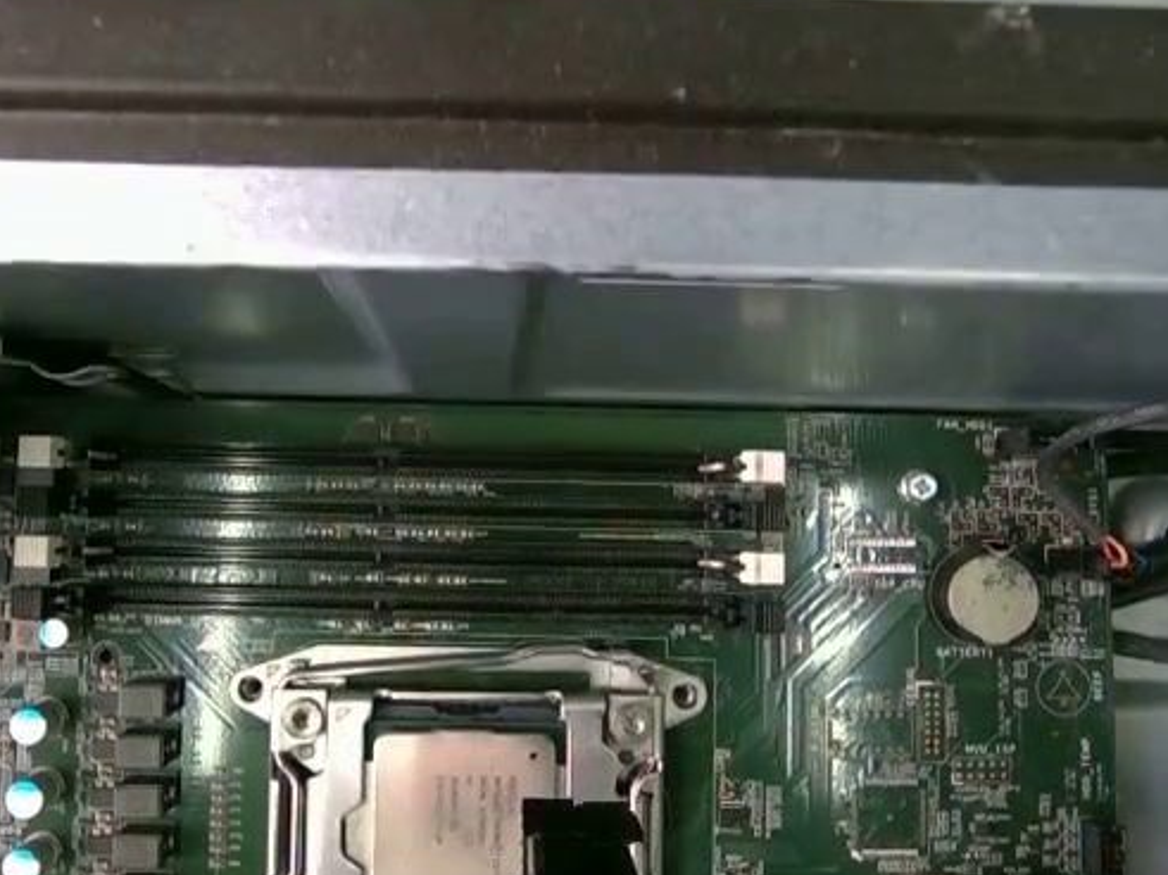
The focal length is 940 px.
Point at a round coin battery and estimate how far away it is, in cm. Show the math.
Location: (986, 593)
Opposite edges: (946, 556), (1027, 637)
Apparent size = sqrt((1027 - 946)^2 + (637 - 556)^2) = 115 px
True size: about 2.4 cm
Depth = focal length * true size / apparent size = 940 * 2.4 / 115 = 19.6 cm
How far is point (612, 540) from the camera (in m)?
0.205
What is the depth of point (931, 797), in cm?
20.5
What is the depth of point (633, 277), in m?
0.063
